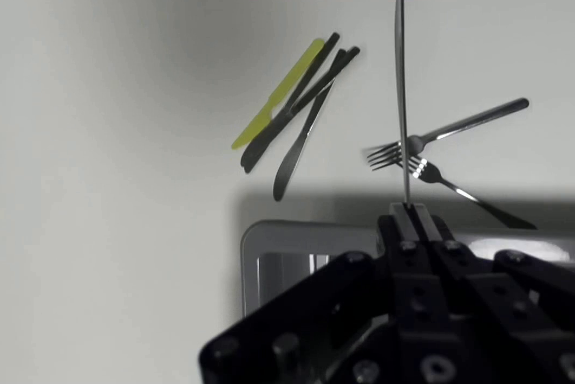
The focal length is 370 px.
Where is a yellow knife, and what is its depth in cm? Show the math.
Pixel: (263, 116)
Opposite edges: (239, 148), (322, 40)
Apparent size = √((322 − 239)² + (148 − 40)²) = 136 px
Physical size ≈ 17.6 cm
Depth = focal length × physical size / apparent size = 370 × 17.6 / 136 = 47.9 cm
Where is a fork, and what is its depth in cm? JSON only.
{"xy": [424, 171], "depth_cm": 46.6}
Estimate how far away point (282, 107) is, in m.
0.482
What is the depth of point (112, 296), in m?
0.542
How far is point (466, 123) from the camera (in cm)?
45.6
